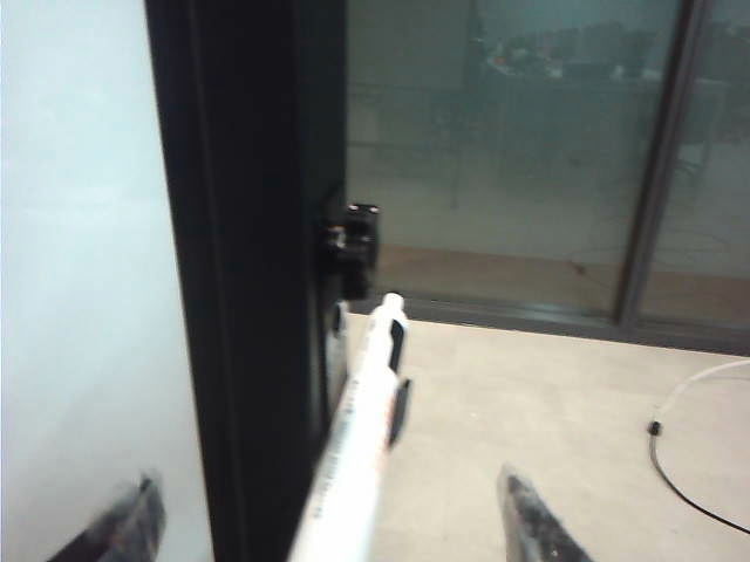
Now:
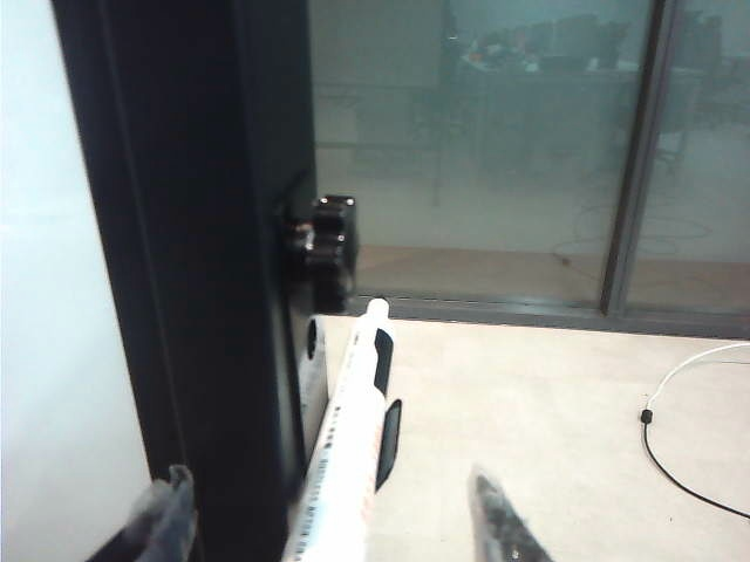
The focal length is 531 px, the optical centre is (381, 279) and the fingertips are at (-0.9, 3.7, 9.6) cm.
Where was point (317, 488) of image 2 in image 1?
[338, 443]
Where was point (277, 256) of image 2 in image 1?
[314, 251]
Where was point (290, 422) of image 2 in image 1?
[318, 387]
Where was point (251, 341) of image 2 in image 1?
[292, 317]
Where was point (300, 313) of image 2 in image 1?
[330, 299]
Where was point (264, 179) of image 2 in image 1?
[308, 188]
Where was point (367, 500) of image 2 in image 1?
[379, 456]
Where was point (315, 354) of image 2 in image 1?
[339, 336]
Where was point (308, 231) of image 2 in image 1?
[340, 232]
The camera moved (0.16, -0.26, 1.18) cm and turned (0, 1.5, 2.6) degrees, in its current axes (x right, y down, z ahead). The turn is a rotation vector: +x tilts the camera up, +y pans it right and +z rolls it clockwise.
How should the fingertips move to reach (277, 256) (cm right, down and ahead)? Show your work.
Match in image 1: (314, 251)
Lens distortion: small
With the camera's turn undone = (314, 251) rotated by (0, -1.5, -2.6) degrees = (299, 254)
Shift in x = 299 − 277 = 22 px
Pixels from centre = 299 − 381 = -82 px
Depth = (focal length × move right − pixels from centre × move ahead) ÷ shift = (531 × 0.16 − (-82) × 1.18) ÷ 22 = (84.96 − (-96.76)) ÷ 22 = 181.72 ÷ 22 = 8.3 cm
Right of the camera = (x − centre x) × depth ÷ focal length = (277 − 381) × 8.3 ÷ 531 = -1.6 cm
Down from the camera = (y − centre y) × depth ÷ focal length = (256 − 279) × 8.3 ÷ 531 = -0.4 cm
Offset = (right, down, depth) − fingertips = (-1.6, -0.4, 8.3) − (-0.9, 3.7, 9.6) = (-0.7, -4.1, -1.3) cm
If I closed now, would that point be between the fingertips? no
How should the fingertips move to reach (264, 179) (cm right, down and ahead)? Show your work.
Match in image 1: (308, 188)
Lens distortion: small
With the camera's turn undone = (308, 188) rotated by (0, -1.5, -2.6) degrees = (290, 191)
Shift in x = 290 − 264 = 26 px
Pixels from centre = 290 − 381 = -91 px
Depth = (focal length × move right − pixels from centre × move ahead) ÷ shift = (531 × 0.16 − (-91) × 1.18) ÷ 26 = (84.96 − (-107.38)) ÷ 26 = 192.34 ÷ 26 = 7.4 cm
Right of the camera = (x − centre x) × depth ÷ focal length = (264 − 381) × 7.4 ÷ 531 = -1.6 cm
Down from the camera = (y − centre y) × depth ÷ focal length = (179 − 279) × 7.4 ÷ 531 = -1.4 cm
Offset = (right, down, depth) − fingertips = (-1.6, -1.4, 7.4) − (-0.9, 3.7, 9.6) = (-0.7, -5.1, -2.2) cm
If I closed now, would that point be between the fingertips? no
